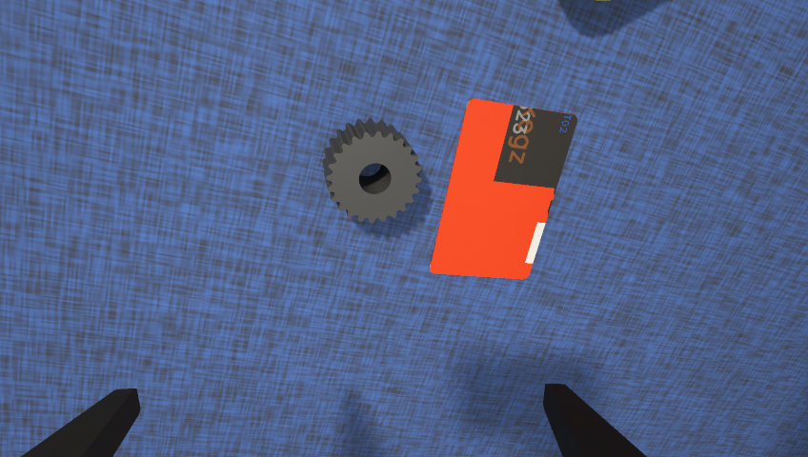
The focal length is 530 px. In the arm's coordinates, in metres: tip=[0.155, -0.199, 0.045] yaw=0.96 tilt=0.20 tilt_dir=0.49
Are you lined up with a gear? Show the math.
Gear: pixel (378, 186)
Where the gripper would land: (312, 187)
Error right in the image ≈ 0.026 m
Error up in the image ≈ 0.005 m
Image right, in the arm's axes = (cos(yaw), sin(yaw)) = (cos(0.96), sin(0.96)) = (0.574, 0.819)
Image up, in the arm's axes = (-sin(yaw), cos(yaw)) = (-0.819, 0.574)
Move = error right × image right + error up × image up = 0.026 × (0.574, 0.819) + 0.005 × (-0.819, 0.574) = (0.011, 0.024) m
Target = tip + move = (0.155, -0.199) + (0.011, 0.024) = (0.166, -0.175) m
Distance to move = √(0.011² + 0.024²) = 0.026 m
Lined up (within 0.02 m)? 0.026 ≥ 0.02, so no
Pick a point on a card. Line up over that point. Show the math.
Card: pixel (500, 189)
Where the gripper would land: (312, 187)
Error right in the image ≈ 0.086 m
Error up in the image ≈ -0.007 m
Image right, in the arm's axes = (cos(yaw), sin(yaw)) = (cos(0.96), sin(0.96)) = (0.574, 0.819)
Image up, in the arm's axes = (-sin(yaw), cos(yaw)) = (-0.819, 0.574)
Move = error right × image right + error up × image up = 0.086 × (0.574, 0.819) + (-0.007) × (-0.819, 0.574) = (0.055, 0.066) m
Target = tip + move = (0.155, -0.199) + (0.055, 0.066) = (0.210, -0.133) m
Distance to move = √(0.055² + 0.066²) = 0.086 m
Lined up before the move (within 0.02 m)? 0.086 ≥ 0.02, so no
